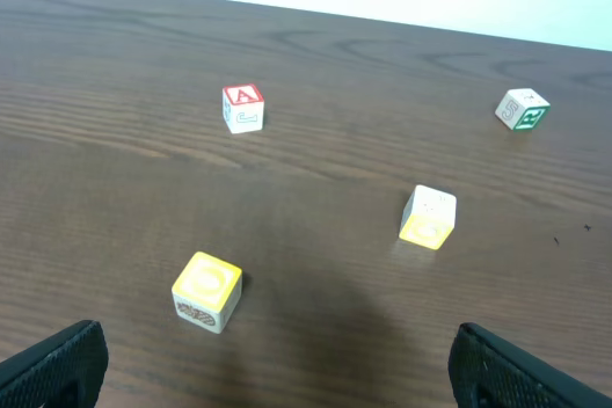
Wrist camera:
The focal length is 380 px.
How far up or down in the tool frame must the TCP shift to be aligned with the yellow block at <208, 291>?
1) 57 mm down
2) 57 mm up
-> 1
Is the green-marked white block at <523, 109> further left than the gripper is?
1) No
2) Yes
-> 1
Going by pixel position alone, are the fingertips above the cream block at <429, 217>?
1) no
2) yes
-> 1
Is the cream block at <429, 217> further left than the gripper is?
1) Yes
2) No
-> 2
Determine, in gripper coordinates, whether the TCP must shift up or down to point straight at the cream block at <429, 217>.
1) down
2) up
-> 1
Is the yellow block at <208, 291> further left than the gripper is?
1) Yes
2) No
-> 1
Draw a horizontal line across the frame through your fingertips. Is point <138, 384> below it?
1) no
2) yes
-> 2
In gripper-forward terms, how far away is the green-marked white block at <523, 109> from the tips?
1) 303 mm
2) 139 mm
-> 1
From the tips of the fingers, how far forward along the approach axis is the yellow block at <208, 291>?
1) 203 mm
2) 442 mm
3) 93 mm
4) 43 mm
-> 3
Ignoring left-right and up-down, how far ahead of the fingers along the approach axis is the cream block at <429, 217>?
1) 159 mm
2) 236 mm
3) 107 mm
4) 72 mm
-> 1
